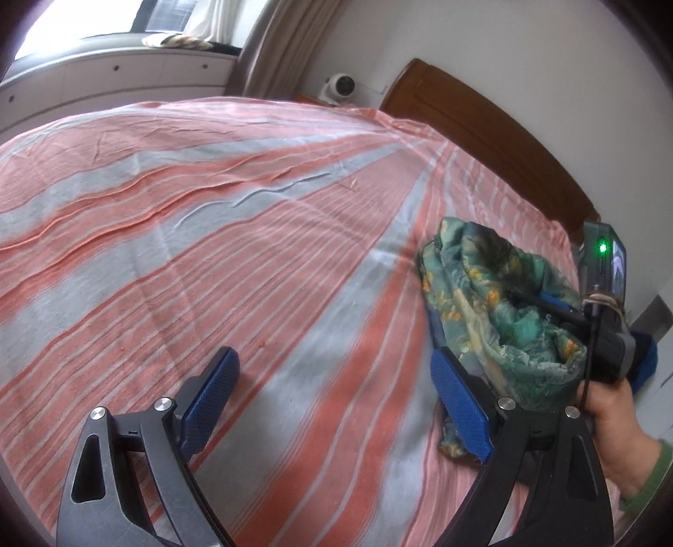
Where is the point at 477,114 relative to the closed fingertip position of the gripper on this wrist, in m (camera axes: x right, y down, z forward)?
(1.131, -1.355, 1.417)

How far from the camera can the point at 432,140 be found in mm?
1570

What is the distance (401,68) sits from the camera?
1765 millimetres

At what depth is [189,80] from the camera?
1373 millimetres

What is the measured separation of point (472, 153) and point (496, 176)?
305 mm

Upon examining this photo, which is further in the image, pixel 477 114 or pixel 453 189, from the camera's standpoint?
pixel 477 114

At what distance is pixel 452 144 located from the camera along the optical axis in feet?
5.18

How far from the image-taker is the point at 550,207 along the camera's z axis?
154.0 cm

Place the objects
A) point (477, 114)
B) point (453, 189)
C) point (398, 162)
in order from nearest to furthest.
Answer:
1. point (398, 162)
2. point (453, 189)
3. point (477, 114)

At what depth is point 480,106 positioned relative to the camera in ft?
4.96

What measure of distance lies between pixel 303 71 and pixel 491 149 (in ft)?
6.63

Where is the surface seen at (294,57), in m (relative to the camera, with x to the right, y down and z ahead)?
(-0.400, -2.212, 1.875)

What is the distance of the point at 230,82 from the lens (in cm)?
175.1

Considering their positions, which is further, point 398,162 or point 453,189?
point 453,189

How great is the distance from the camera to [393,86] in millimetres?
1761

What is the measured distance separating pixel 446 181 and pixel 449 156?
2.424 feet

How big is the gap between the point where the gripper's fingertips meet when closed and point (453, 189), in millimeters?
877

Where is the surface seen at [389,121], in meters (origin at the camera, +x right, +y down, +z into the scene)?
(0.421, -1.234, 1.734)

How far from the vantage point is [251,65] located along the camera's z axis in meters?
1.65

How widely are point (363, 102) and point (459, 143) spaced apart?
101.8 centimetres

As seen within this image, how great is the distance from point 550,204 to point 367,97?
1885 millimetres

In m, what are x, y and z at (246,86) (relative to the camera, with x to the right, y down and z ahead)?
(-0.788, -1.748, 1.781)

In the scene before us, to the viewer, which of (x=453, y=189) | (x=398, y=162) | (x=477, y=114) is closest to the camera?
(x=398, y=162)

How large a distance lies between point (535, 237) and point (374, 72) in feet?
6.58
